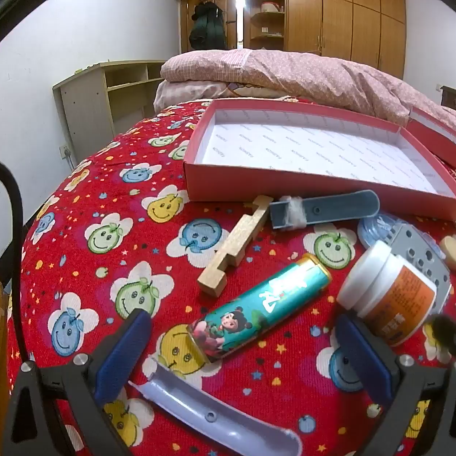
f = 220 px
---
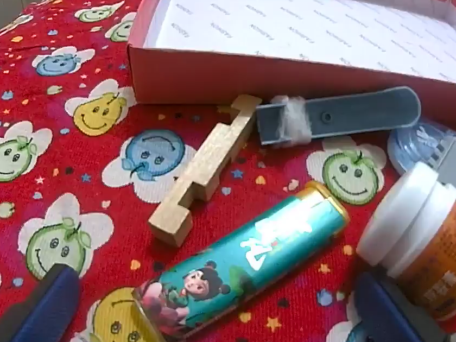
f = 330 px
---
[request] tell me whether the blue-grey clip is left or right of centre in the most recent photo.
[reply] right
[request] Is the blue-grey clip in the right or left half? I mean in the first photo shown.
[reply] right
